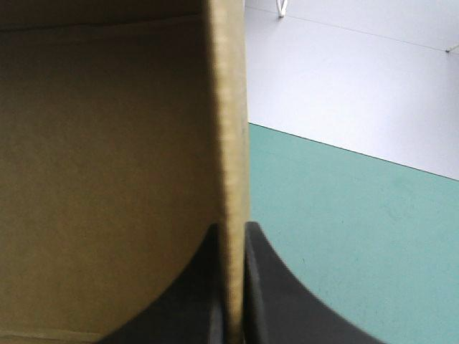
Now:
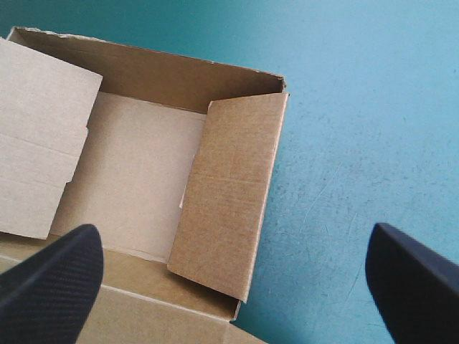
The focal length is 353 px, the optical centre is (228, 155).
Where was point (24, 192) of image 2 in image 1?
out of view
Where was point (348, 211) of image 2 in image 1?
out of view
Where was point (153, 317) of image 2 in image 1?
out of view
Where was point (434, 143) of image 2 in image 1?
[327, 282]
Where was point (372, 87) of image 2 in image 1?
[278, 230]
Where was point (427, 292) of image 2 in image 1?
on the gripper
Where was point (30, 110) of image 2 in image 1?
out of view
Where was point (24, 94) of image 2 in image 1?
out of view
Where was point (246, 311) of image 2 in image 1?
out of view
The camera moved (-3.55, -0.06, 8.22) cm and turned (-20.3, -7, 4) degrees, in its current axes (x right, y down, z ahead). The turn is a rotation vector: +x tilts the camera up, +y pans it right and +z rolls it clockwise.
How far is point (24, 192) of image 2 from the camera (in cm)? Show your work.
In image 1: out of view, so can't triangulate
Depth by eye ≈ 34.1 cm
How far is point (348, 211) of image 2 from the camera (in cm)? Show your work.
In image 1: out of view, so can't triangulate
Depth by eye ≈ 39.1 cm
